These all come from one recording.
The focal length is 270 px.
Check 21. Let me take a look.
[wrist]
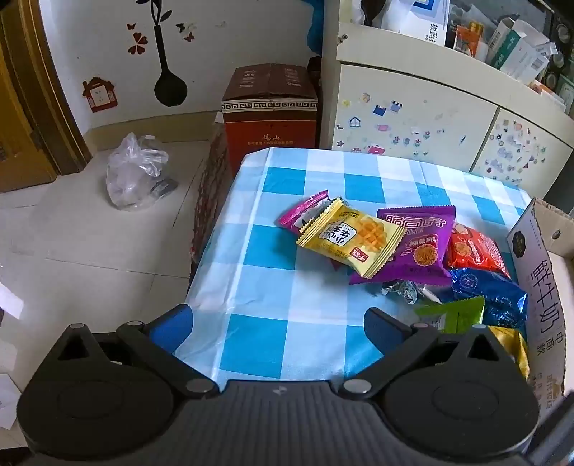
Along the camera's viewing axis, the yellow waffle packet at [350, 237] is 0.237m out.
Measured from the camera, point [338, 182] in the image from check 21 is 0.346m away.
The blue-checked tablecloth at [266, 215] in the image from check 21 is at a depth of 0.314m.
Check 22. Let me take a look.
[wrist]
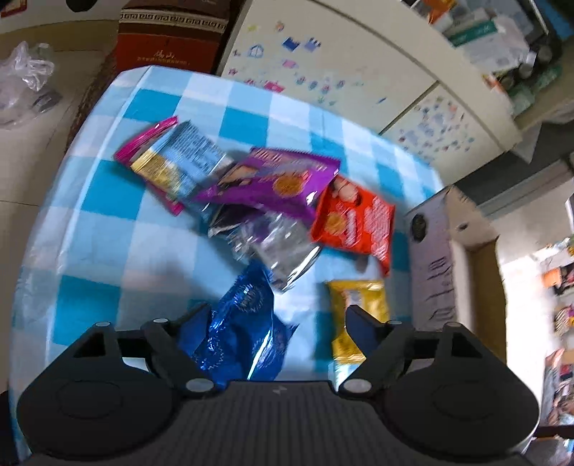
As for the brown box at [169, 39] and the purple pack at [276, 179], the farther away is the brown box.
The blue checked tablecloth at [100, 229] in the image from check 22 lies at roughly 0.179m from the camera.
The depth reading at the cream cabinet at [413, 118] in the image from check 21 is 0.322m.
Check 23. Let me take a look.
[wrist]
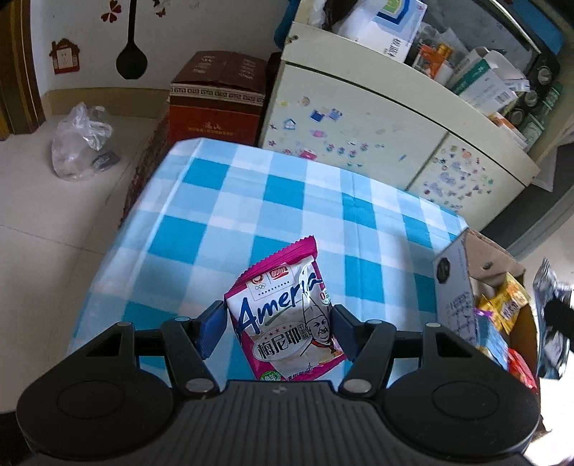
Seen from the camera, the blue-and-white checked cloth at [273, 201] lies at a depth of 0.335m.
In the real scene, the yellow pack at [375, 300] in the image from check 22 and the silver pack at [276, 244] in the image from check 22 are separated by 0.110m, point to point.
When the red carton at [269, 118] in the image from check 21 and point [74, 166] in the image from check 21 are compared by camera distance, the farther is point [74, 166] in the image from check 21.
